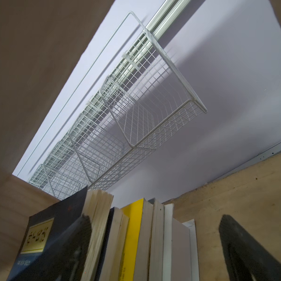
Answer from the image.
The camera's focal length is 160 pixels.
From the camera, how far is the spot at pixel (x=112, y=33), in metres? 0.294 m
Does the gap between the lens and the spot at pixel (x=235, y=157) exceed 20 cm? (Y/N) Y
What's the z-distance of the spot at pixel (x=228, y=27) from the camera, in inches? 10.8 in
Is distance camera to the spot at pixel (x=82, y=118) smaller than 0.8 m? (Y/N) Y
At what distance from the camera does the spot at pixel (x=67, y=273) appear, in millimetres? 76 mm
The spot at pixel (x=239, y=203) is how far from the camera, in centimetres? 36.8 cm
